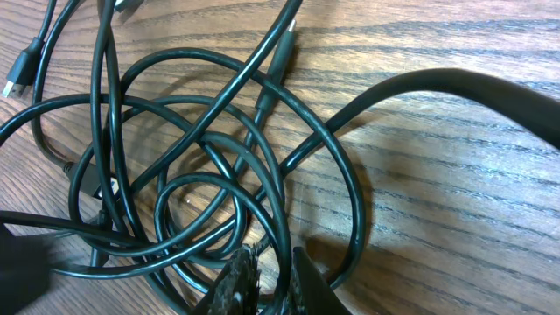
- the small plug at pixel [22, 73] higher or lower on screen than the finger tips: Higher
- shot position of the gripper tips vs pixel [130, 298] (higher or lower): Higher
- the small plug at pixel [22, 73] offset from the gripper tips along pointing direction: 14.3 cm
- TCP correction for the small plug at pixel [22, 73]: Left by 19.1 cm; up by 4.0 cm
